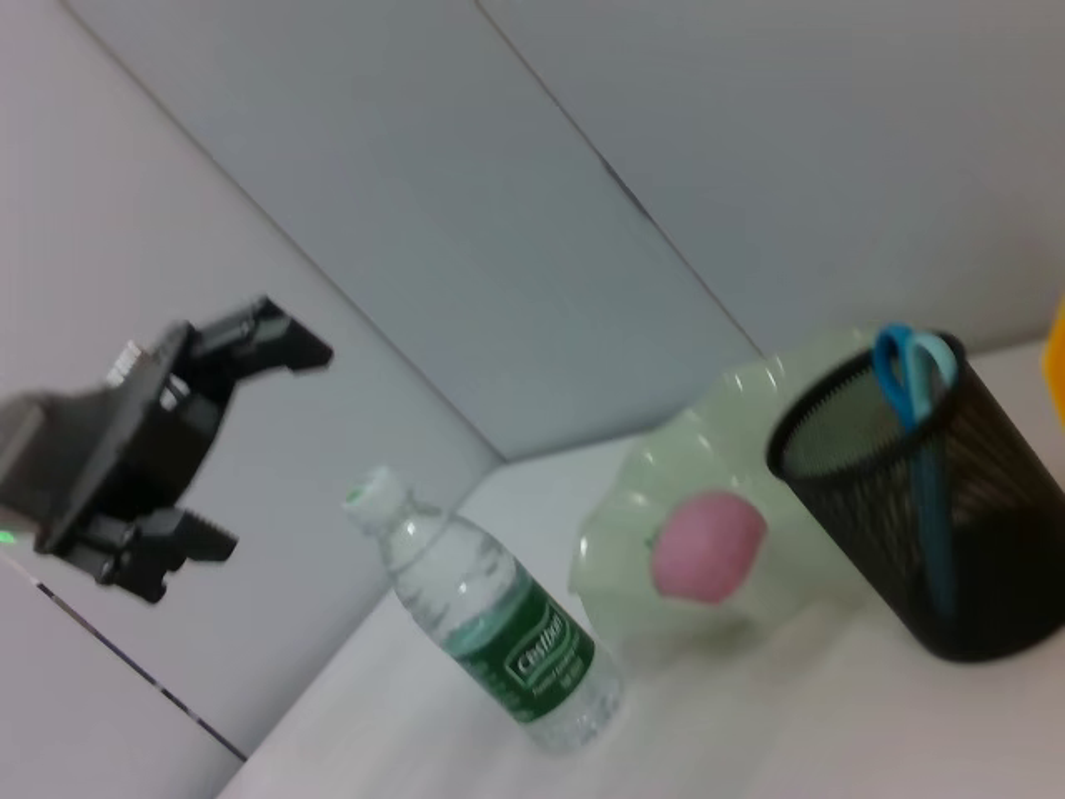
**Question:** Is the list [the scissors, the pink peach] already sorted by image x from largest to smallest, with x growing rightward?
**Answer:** yes

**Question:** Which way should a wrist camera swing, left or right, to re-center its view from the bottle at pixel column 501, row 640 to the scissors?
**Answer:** right

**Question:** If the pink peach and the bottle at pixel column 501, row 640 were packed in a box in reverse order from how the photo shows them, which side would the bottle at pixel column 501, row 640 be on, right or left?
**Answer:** right

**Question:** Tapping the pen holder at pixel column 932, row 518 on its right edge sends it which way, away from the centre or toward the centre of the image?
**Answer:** toward the centre

